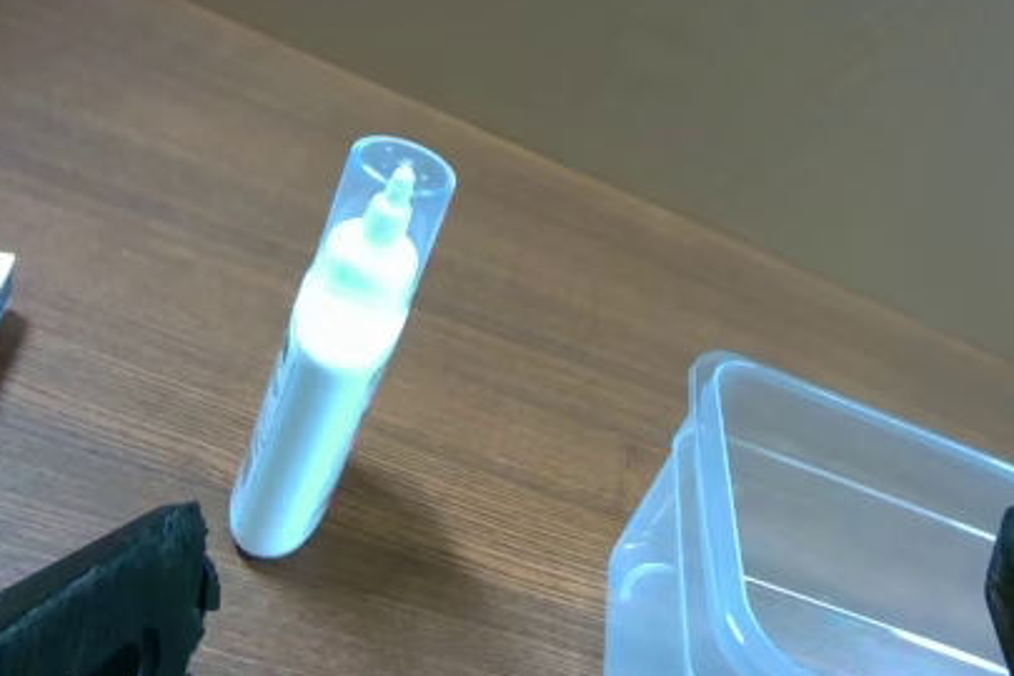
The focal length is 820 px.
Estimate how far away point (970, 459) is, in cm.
28.9
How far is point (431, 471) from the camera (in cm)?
31.8
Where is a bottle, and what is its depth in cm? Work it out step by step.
Location: (394, 194)
Edges: (286, 331), (384, 368)
Span in the image = sqrt((384 - 286)^2 + (368 - 331)^2) = 105 px
True span ≈ 2.8 cm
Distance = focal length * true span / span in the image = 820 * 2.8 / 105 = 21.9 cm
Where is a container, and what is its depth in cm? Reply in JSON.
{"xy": [807, 544], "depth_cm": 31.3}
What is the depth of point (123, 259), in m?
0.34
